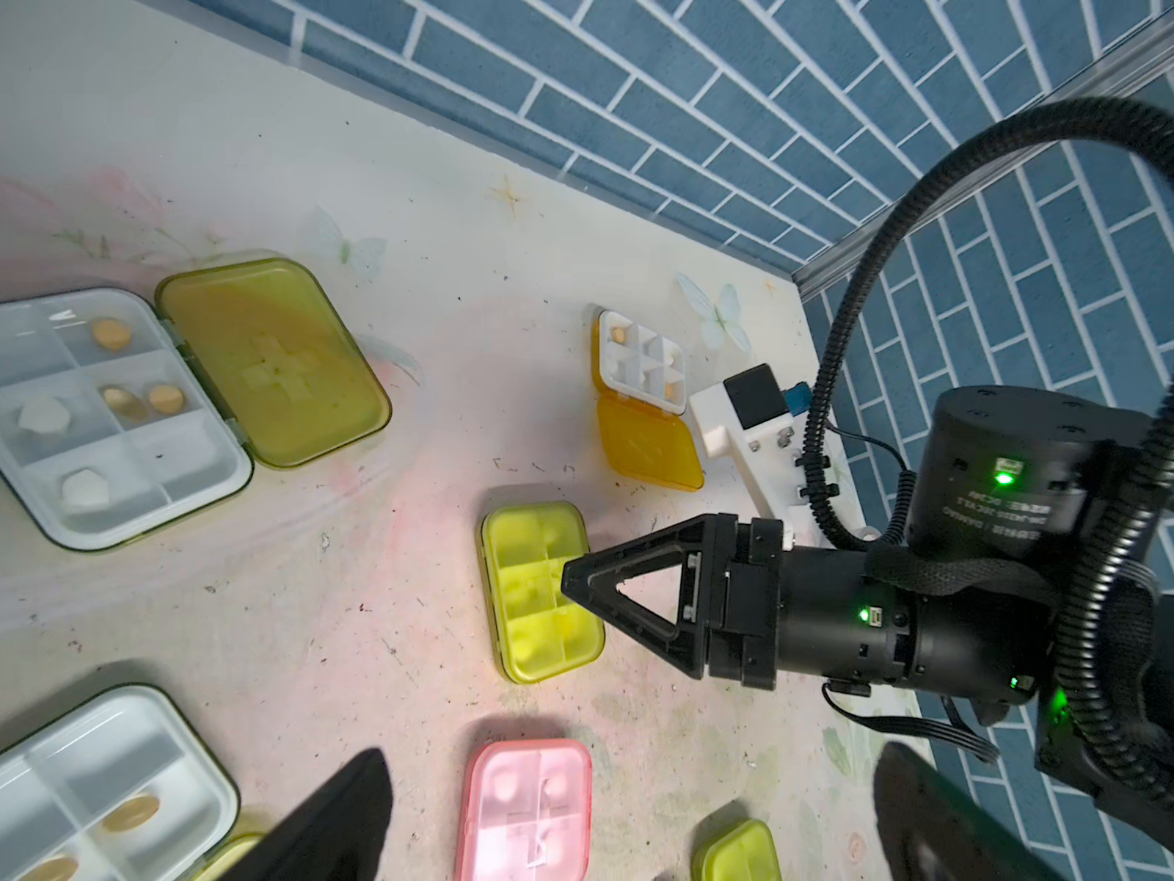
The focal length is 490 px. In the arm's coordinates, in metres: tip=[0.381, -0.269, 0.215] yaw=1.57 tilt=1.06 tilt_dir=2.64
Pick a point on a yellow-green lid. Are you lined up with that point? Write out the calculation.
Yellow-green lid: at (283, 371)
Where the gripper would land if lowered vertically: (360, 720)
Offset right in the picture: about -0.068 m
Offset up in the picture: about 0.155 m
Picture right, in the arm's axes = (cos(yaw), sin(yaw)) = (cos(1.57), sin(1.57)) = (0.001, 1.000)
Picture up, in the arm's axes = (-sin(yaw), cos(yaw)) = (-1.000, 0.001)
Move = offset right * picture right + offset up * picture up = -0.068 * (0.001, 1.000) + 0.155 * (-1.000, 0.001) = (-0.155, -0.068) m
Target = tip + move = (0.381, -0.269) + (-0.155, -0.068) = (0.226, -0.337) m
Distance to move = sqrt((-0.155)^2 + (-0.068)^2) = 0.169 m
Lined up (within 0.02 m)? 0.169 >= 0.02, so no
